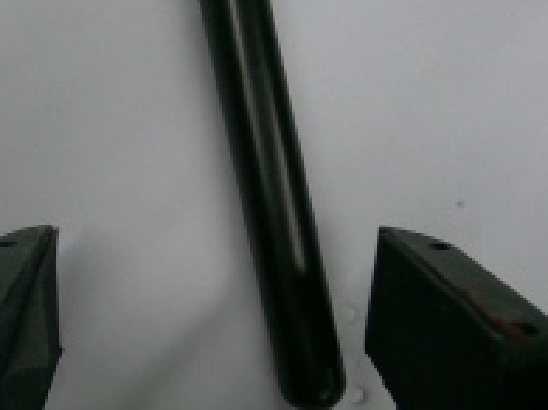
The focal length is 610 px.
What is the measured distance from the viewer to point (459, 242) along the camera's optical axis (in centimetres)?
12.4

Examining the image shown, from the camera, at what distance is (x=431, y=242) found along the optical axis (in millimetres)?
92

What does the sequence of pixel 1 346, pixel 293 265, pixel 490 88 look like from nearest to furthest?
pixel 1 346, pixel 293 265, pixel 490 88

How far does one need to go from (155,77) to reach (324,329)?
0.175 ft

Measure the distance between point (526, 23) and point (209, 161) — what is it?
0.068 m

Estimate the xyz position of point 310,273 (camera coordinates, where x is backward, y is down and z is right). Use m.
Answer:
(-0.105, 0.012, 0.006)

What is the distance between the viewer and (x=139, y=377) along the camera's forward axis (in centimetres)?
10.6

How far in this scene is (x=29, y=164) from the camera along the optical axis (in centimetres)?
10.3

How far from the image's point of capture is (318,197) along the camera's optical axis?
11.7 cm

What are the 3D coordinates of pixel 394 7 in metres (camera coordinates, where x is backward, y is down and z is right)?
(-0.123, -0.037, 0.022)

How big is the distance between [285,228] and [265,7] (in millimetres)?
37

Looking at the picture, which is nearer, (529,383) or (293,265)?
(529,383)

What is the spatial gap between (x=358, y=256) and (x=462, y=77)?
0.131 ft

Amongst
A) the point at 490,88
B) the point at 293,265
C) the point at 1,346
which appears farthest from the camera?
the point at 490,88

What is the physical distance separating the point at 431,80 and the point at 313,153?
2.7 centimetres

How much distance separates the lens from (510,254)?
127 millimetres

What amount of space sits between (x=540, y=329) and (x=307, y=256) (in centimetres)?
4.1

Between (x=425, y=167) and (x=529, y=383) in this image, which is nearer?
(x=529, y=383)

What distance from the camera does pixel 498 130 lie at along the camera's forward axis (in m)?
0.128

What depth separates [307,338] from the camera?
104 mm

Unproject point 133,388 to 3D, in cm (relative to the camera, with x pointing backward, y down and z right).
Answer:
(-10.5, 3.3, -2.5)

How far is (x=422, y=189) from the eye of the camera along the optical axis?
12.3cm

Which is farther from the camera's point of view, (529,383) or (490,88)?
(490,88)
